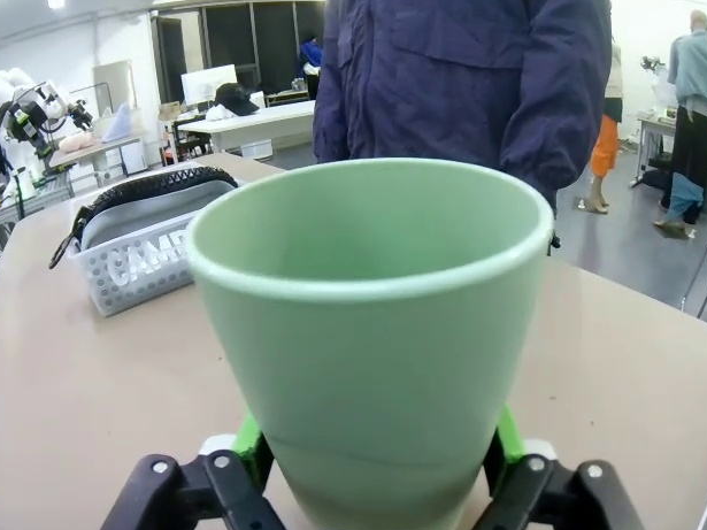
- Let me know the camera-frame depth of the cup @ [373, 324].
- About 0.062 metres.
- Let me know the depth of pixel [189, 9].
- About 4.831 metres.
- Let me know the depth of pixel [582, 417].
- About 0.215 metres.
